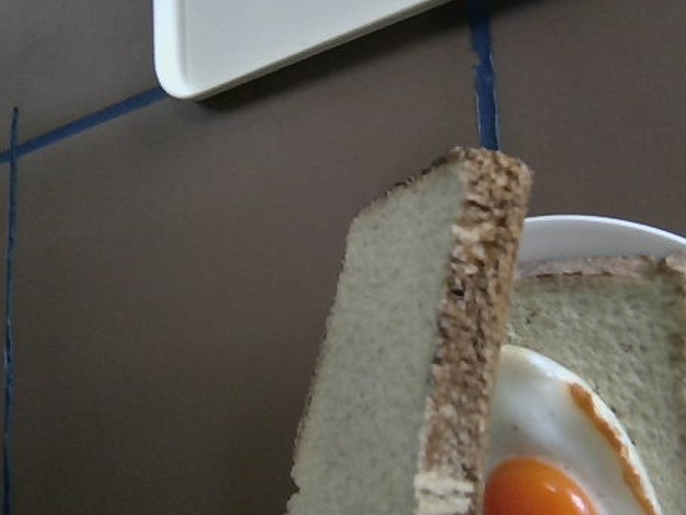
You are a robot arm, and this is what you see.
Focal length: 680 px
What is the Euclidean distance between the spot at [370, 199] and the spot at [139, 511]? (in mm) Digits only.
235
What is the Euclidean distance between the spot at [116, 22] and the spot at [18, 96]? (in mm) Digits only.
128
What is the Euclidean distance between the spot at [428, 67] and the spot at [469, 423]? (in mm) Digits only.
214
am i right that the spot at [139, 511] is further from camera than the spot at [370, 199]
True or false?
True
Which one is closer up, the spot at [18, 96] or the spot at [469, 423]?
spot at [469, 423]
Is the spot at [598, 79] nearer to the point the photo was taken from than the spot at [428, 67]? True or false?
True
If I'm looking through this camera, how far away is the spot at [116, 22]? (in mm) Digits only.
466
